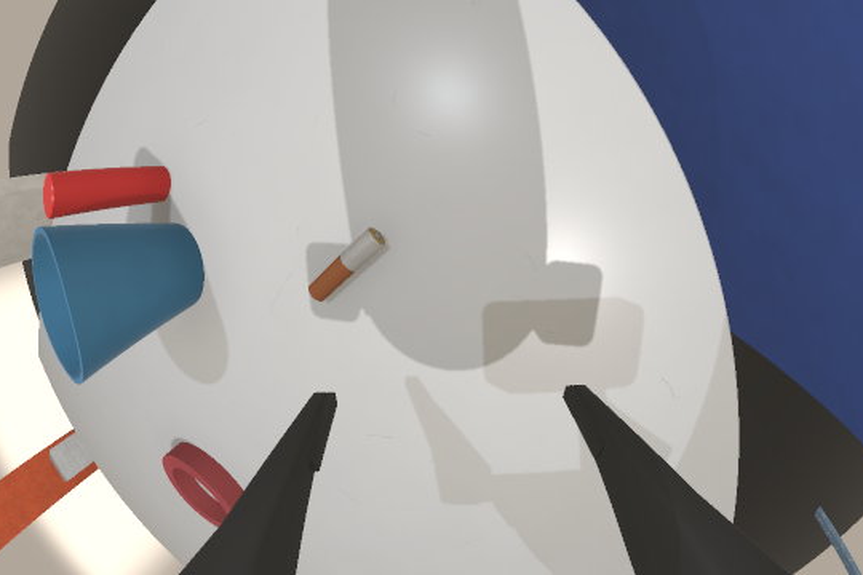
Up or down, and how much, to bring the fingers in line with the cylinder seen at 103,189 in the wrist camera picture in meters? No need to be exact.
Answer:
Up by 0.07 m
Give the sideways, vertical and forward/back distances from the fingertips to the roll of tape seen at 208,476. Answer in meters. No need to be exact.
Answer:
Left by 0.20 m, down by 0.17 m, forward by 0.07 m
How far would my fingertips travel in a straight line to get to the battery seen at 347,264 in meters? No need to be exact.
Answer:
0.08 m
